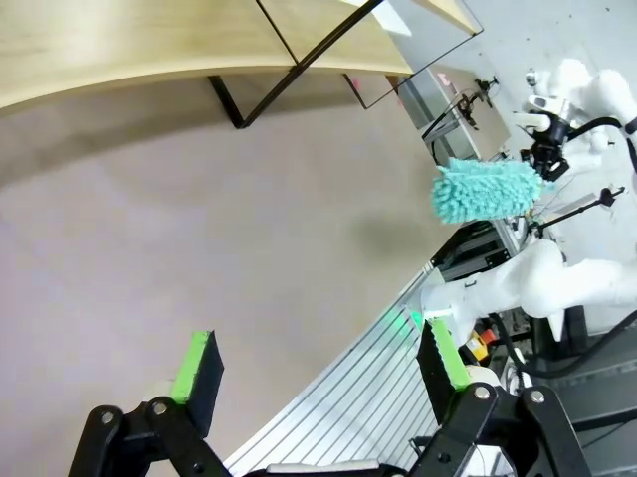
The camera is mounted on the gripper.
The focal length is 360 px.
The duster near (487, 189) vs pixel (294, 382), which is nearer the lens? Pixel (294, 382).
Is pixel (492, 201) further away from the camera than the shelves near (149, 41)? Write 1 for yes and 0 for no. 1
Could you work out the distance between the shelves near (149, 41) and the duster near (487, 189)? The distance is about 54.7 centimetres.
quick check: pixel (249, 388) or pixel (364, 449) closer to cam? Pretty sure it's pixel (249, 388).
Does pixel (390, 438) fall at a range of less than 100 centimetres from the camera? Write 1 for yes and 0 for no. 1
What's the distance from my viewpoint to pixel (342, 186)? It's roughly 69.5 centimetres from the lens.
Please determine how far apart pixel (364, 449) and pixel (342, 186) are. Best guess: 56.4 centimetres.
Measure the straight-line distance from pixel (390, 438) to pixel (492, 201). About 57.6 centimetres, straight-line.
